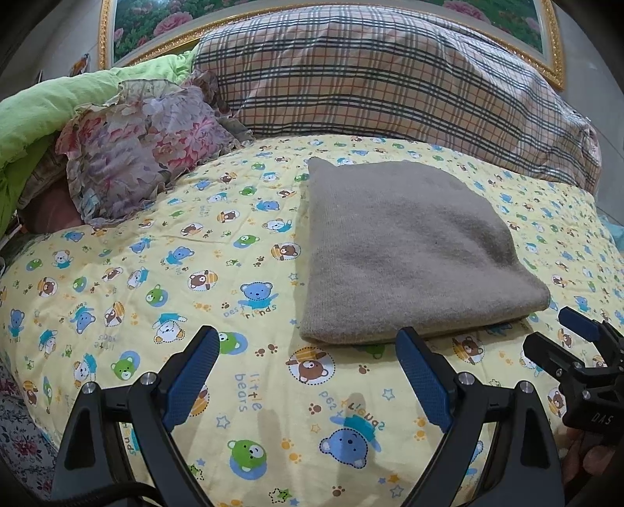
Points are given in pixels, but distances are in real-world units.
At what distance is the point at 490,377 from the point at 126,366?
0.310 metres

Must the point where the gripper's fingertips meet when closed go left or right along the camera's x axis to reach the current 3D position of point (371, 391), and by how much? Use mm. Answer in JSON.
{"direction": "right", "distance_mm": 46}

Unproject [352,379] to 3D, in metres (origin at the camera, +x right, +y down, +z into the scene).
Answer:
(0.033, 0.086, 0.158)

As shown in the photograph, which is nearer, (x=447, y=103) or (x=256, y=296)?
(x=256, y=296)

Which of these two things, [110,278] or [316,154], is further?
[316,154]

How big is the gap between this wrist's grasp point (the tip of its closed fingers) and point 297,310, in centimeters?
8.3

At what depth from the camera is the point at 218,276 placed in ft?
0.803

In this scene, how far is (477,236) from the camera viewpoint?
207 millimetres

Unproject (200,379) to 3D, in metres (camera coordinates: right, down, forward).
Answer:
(-0.045, 0.050, 0.086)

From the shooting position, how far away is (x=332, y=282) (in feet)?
0.601

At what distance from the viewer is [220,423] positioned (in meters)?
0.129

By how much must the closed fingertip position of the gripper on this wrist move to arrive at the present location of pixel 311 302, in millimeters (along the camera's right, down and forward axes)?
(3, -3, 50)

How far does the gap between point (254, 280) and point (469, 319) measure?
0.204 metres

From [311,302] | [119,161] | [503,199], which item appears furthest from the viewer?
[503,199]

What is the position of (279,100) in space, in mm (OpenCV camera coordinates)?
(-71, -420, 527)

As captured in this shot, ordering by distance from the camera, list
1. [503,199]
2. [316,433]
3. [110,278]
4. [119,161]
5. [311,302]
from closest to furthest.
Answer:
[316,433]
[311,302]
[110,278]
[119,161]
[503,199]

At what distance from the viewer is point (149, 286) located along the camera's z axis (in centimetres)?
22.7

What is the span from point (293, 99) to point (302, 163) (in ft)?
0.726

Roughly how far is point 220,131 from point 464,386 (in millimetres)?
667

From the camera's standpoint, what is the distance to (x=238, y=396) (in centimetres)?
14.7

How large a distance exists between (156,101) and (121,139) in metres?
0.141

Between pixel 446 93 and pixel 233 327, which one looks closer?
pixel 233 327

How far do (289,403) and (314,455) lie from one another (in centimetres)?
4.1

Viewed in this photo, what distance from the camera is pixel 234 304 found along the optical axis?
21.6 cm

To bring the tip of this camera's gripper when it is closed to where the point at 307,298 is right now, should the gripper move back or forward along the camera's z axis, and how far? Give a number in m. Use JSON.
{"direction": "forward", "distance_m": 0.056}

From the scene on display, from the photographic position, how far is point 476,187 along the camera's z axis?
1.428 ft

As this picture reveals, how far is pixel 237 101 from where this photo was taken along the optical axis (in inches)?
21.21
